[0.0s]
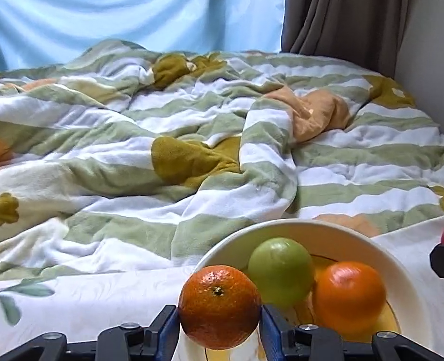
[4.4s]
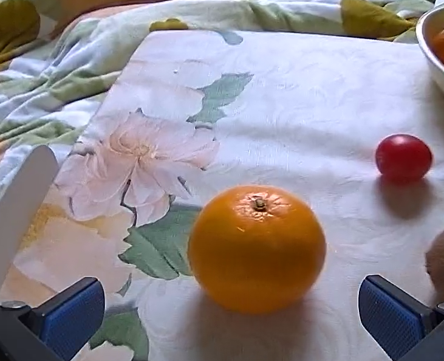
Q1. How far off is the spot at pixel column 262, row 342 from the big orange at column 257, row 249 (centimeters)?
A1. About 4.5cm.

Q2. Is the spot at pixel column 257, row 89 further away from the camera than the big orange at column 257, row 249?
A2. Yep.

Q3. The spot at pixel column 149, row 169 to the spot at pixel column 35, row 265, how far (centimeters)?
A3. About 8.7cm.

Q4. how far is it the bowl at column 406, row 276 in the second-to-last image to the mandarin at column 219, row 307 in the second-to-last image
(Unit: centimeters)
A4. About 20.2cm.

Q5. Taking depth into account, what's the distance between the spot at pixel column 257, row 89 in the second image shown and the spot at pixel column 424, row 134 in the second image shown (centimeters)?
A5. About 12.0cm.

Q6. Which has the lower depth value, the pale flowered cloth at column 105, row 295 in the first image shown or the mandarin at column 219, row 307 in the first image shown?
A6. The mandarin.

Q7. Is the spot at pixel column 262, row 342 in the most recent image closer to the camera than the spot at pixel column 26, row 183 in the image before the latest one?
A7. Yep.

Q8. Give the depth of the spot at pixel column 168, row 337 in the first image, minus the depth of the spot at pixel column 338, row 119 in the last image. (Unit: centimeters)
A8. -17.5cm.

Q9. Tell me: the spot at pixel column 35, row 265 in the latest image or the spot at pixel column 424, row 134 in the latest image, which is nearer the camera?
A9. The spot at pixel column 35, row 265 in the latest image.

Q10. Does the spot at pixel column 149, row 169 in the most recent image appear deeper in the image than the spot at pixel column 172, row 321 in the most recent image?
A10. Yep.

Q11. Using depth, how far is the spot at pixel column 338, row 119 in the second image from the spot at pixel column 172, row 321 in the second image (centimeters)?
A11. About 16.9cm.

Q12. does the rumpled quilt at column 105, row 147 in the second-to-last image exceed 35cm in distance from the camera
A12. Yep.

